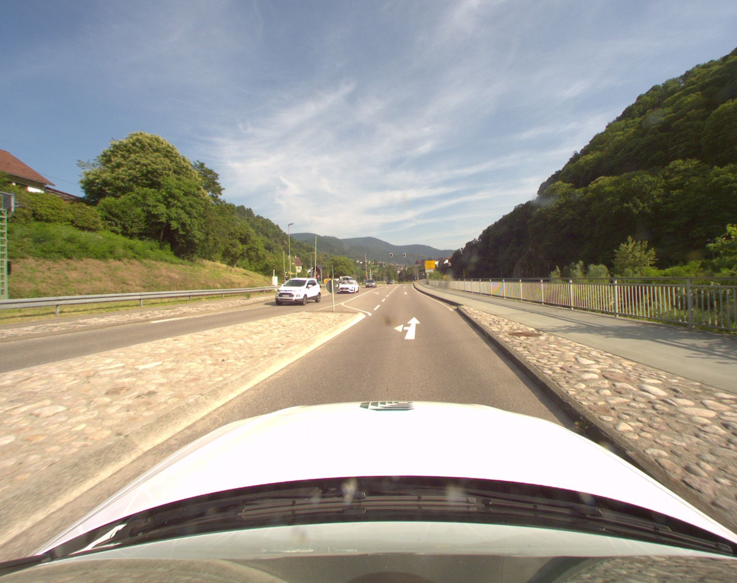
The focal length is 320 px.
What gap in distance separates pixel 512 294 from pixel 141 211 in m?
44.1

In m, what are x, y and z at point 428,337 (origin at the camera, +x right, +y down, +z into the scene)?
(1.57, 1.16, 8.39)

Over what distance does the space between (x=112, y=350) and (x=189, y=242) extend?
46.5 meters

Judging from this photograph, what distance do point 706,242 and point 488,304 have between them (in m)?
9.32

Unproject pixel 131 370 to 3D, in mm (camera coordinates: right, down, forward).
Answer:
(-3308, 1080, 4763)

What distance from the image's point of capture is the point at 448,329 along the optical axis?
31.5 feet

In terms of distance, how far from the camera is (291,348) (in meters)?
6.57

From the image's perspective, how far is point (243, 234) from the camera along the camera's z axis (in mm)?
56490

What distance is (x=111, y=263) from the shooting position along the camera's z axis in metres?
31.1

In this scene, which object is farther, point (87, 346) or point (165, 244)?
point (165, 244)

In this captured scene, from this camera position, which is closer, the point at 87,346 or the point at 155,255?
the point at 87,346

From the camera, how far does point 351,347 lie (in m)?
7.10

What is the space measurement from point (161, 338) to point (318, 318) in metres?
4.43

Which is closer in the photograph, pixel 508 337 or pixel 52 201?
pixel 508 337

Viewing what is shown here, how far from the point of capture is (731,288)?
648 centimetres

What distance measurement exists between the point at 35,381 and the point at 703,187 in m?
115

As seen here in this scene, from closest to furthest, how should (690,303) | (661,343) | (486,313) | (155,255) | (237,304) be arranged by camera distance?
(661,343) < (690,303) < (486,313) < (237,304) < (155,255)

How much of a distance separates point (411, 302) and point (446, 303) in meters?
2.22

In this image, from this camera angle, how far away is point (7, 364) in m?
5.94

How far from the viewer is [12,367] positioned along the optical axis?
5.77m

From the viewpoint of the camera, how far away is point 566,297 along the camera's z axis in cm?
1247

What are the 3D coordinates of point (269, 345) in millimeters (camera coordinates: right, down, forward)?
(-1975, 1052, 6685)

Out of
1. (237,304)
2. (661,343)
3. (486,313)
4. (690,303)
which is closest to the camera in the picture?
(661,343)
